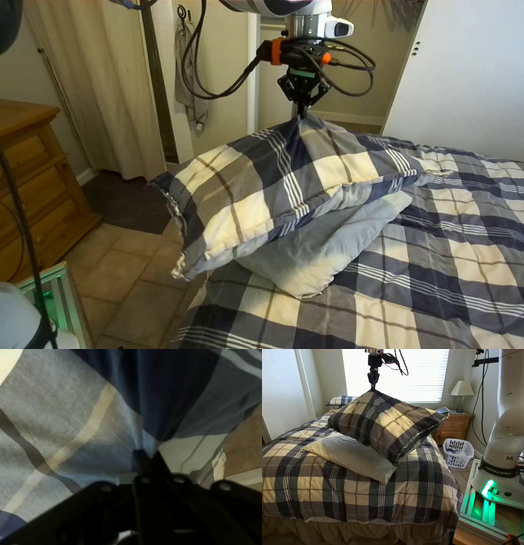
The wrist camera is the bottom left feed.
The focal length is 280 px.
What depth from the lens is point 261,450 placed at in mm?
1610

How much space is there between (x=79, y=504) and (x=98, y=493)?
11 mm

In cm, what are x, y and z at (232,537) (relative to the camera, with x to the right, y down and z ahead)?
(3.0, 2.7, 9.0)

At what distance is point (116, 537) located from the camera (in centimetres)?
12.9

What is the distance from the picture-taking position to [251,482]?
5.291ft

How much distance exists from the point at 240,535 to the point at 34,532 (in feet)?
0.214

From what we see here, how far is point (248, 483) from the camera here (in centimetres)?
161.2

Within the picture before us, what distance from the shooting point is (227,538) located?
3.50 inches

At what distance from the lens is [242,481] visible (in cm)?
162.9

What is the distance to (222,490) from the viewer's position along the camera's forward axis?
4.92 inches

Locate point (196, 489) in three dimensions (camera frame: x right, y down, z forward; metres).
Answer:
(0.028, 0.018, 0.126)

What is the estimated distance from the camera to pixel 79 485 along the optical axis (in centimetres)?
19.8

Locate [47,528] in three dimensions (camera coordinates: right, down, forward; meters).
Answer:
(-0.028, 0.028, 0.093)

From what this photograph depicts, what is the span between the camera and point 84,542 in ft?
0.368
